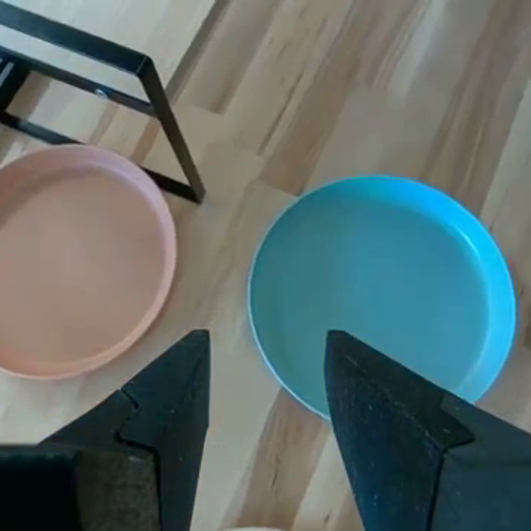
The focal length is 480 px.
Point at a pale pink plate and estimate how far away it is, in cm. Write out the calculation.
Location: (58, 260)
Endpoints: (10, 165), (107, 360)
Size in the image = sqrt((107 - 10)^2 + (360 - 165)^2) = 218 px
True size: about 18.0 cm
Depth = focal length * true size / size in the image = 480 * 18.0 / 218 = 39.6 cm
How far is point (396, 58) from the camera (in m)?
0.41
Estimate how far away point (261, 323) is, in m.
0.35
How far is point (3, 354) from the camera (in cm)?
36.1
